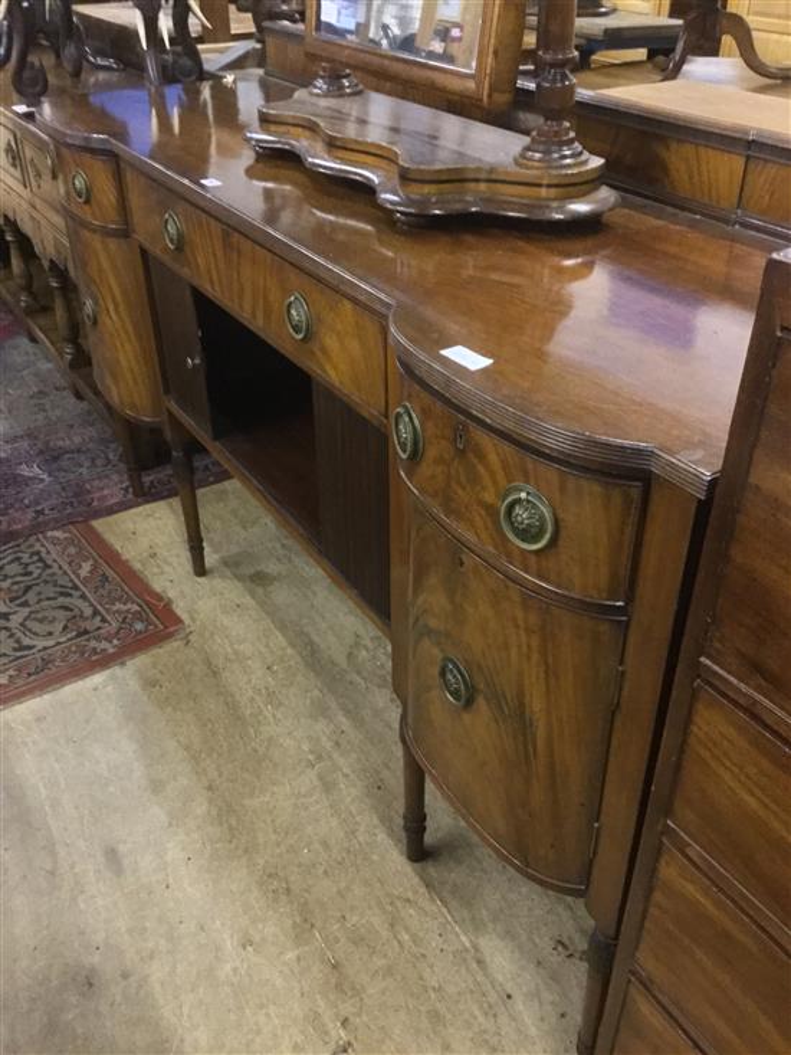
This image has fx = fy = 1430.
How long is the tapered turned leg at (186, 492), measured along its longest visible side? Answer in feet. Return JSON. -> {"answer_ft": 1.1}
